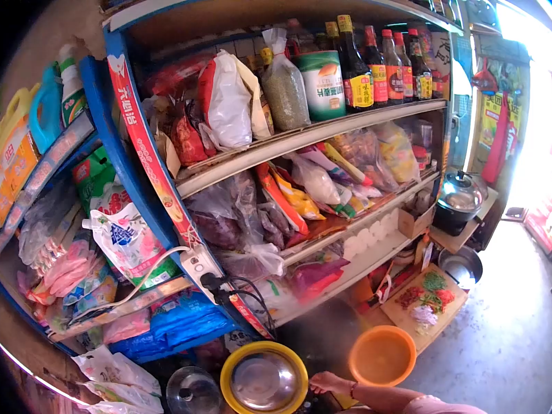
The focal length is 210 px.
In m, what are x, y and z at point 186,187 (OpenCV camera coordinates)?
(-0.169, -0.038, 0.373)

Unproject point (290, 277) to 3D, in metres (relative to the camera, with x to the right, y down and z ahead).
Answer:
(0.055, 0.272, 0.789)

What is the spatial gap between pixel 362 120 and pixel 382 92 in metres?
0.134

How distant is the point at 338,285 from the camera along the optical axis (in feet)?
2.608

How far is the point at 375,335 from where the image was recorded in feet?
2.119

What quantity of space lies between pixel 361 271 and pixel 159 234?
773 mm

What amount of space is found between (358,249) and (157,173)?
2.777 ft

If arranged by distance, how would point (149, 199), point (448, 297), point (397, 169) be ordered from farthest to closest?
point (448, 297) → point (397, 169) → point (149, 199)

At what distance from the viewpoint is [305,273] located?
73.6 centimetres

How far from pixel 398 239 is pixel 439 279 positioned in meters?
0.403

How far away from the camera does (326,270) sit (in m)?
0.760

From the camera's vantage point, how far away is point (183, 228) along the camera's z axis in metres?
0.388

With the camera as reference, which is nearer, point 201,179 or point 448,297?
point 201,179

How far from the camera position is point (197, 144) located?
0.387 meters

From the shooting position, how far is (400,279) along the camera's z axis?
1.090 metres

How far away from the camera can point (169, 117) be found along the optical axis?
0.410 meters

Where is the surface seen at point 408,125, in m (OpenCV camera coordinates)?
(0.550, -0.357, 0.726)

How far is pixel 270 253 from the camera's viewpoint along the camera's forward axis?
489 mm

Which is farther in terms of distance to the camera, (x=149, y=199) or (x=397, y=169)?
(x=397, y=169)

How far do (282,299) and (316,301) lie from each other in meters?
0.141

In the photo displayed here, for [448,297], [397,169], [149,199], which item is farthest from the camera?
[448,297]

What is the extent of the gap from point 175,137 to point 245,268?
0.336 m
